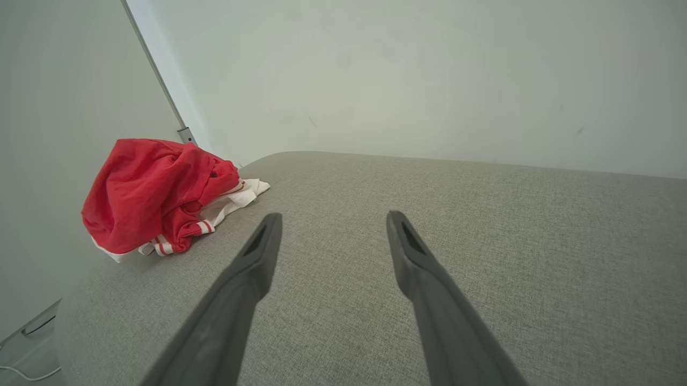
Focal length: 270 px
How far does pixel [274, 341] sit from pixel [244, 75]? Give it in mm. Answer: Looks like 762 millimetres.
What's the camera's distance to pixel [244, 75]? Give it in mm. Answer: About 760 millimetres.
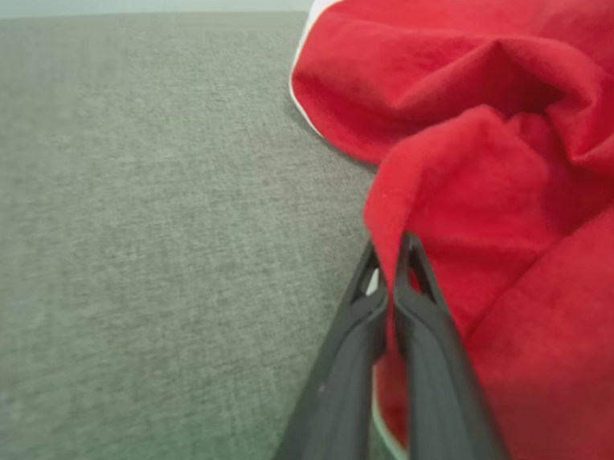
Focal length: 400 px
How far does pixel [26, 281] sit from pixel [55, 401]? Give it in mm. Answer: Looks like 38 millimetres.
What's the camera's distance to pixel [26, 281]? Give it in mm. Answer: About 127 millimetres.
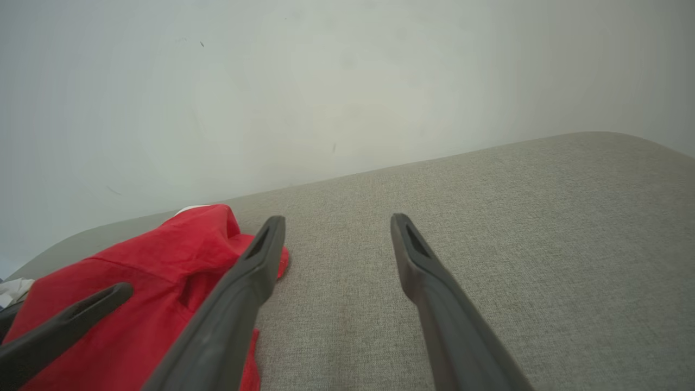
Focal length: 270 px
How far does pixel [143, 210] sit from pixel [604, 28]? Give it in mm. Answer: Looks like 1000 millimetres.
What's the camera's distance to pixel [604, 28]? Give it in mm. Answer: About 410 millimetres.
